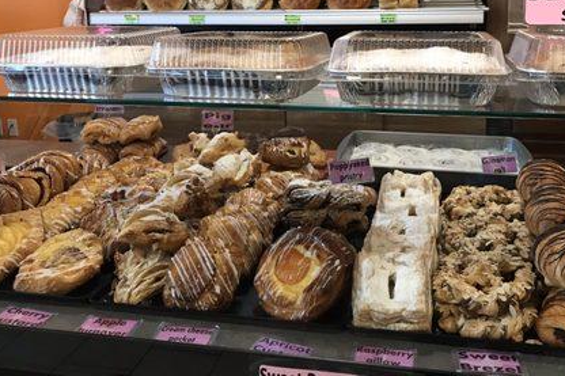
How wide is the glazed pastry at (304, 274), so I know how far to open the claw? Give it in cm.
10.9 centimeters
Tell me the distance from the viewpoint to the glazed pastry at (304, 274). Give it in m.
1.246 meters
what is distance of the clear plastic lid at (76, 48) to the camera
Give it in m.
1.439 meters
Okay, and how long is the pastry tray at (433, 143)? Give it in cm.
37.7 centimeters
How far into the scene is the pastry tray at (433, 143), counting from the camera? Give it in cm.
193.8 centimeters
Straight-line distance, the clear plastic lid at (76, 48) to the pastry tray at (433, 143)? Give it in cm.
79.1 centimeters
